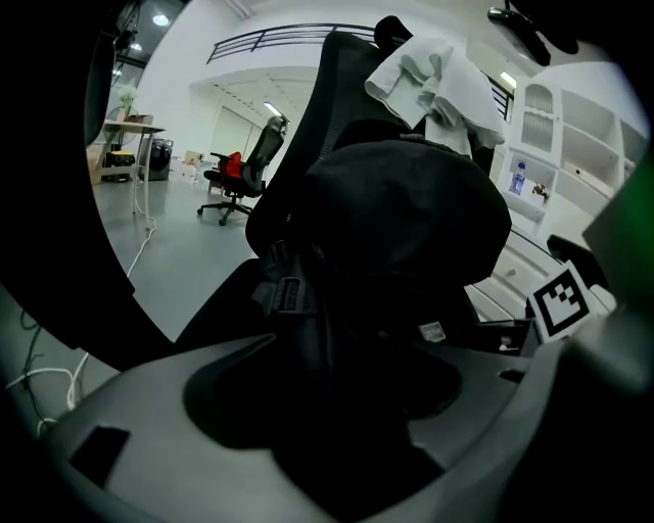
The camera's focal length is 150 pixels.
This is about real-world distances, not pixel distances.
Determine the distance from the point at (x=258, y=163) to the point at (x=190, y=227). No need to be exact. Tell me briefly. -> Estimated: 87 cm.
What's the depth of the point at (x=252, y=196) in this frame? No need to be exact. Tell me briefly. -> Looks like 144 cm.
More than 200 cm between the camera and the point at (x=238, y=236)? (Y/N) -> N.
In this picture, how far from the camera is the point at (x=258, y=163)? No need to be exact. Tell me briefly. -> About 128 cm.
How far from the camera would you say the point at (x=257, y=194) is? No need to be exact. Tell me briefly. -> Somewhere near 143 cm.
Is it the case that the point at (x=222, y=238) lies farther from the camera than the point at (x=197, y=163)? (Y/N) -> N.
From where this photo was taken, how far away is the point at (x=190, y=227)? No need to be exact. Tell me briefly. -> Somewhere near 108 cm.
